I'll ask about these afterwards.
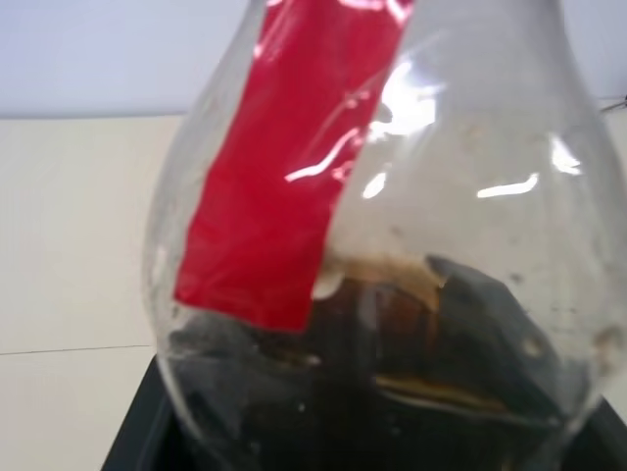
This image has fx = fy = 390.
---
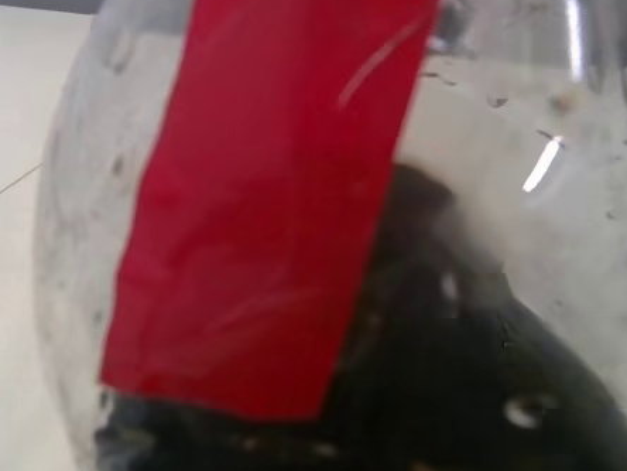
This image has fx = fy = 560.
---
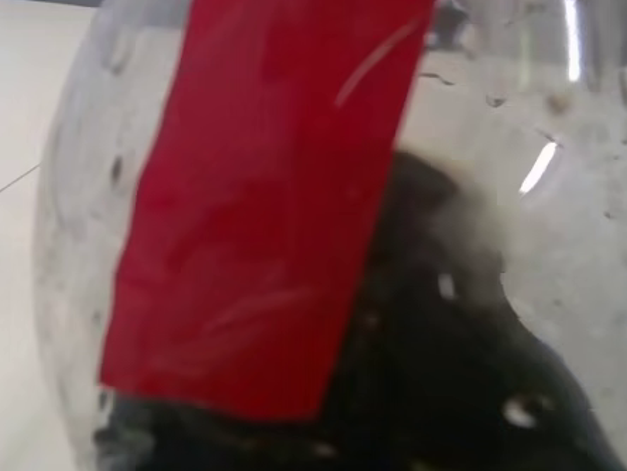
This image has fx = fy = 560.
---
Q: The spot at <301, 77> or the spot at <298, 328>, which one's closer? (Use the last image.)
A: Going with the spot at <298, 328>.
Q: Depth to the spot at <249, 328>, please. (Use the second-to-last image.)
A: 8.9 cm, roughly.
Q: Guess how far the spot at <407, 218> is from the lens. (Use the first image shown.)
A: About 22.3 cm from the camera.
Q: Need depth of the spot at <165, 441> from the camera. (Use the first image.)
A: 6.1 cm or so.
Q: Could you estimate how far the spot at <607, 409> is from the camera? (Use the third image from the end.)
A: Its depth is about 6.2 cm.
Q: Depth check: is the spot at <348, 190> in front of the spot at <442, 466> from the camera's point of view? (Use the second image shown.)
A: nope
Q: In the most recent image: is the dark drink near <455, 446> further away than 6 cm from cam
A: yep
